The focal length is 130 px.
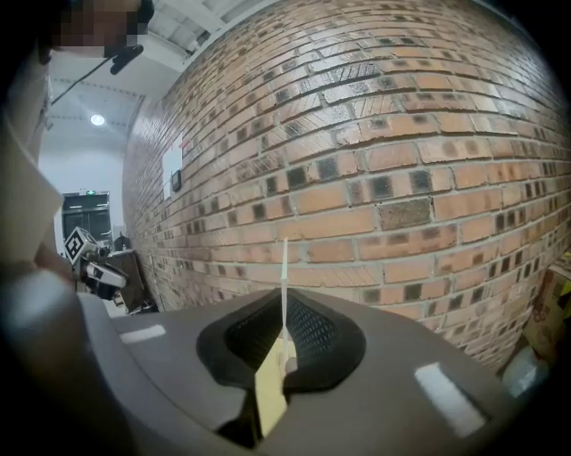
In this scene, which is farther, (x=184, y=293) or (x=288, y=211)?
(x=184, y=293)

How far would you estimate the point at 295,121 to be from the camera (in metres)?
0.287

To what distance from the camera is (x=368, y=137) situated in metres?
0.228

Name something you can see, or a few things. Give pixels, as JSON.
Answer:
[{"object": "card", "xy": [285, 264]}]

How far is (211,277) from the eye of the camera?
0.505 meters

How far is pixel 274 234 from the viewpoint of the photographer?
0.348 metres

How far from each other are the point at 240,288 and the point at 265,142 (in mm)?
470

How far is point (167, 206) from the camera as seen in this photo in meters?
0.645

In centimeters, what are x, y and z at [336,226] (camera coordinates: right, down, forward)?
(11.0, 0.7, 28.0)

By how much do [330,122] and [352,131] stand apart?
5.5cm

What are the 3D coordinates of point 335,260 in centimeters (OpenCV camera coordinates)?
(11.1, 8.4, 28.9)

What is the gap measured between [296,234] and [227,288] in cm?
36.2

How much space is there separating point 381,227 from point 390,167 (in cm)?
12.3

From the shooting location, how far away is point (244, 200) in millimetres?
378

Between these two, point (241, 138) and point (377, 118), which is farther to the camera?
point (241, 138)

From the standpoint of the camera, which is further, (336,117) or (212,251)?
(212,251)

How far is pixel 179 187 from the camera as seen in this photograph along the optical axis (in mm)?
544

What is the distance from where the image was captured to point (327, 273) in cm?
29.9
